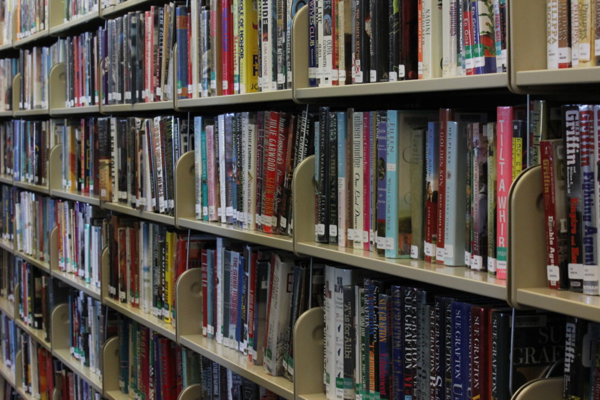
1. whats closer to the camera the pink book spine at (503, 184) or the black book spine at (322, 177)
the pink book spine
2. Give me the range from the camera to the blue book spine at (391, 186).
1.81 m
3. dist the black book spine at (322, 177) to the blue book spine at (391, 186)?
0.20 m
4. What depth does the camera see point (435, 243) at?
1.76 m
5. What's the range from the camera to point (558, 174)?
1.53 m
